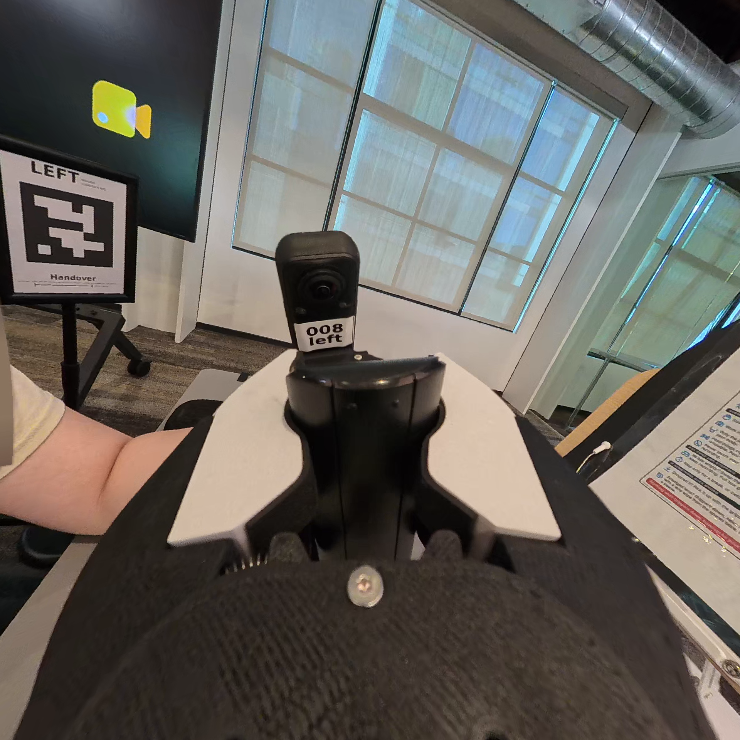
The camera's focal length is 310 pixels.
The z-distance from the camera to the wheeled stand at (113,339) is 4.5 feet.
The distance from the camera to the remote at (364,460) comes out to 0.3 feet.
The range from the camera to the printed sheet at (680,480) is 1.2 feet.
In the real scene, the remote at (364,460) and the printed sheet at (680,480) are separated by 1.5 feet, point to point.
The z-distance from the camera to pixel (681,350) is 13.2 feet.
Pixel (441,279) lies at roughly 10.1 feet from the camera.
